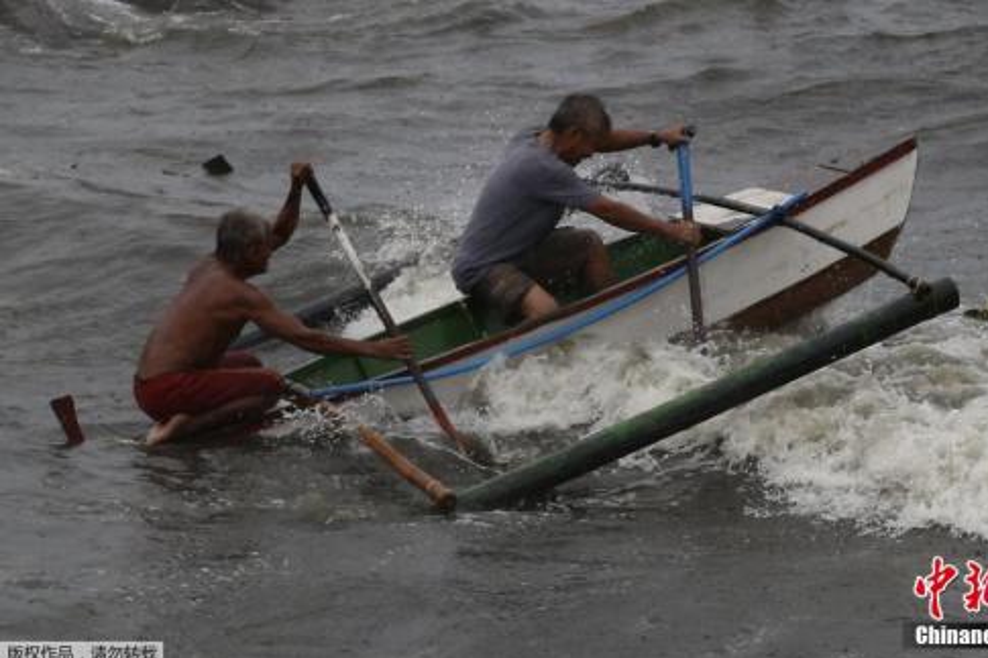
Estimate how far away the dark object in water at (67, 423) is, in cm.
1707.8
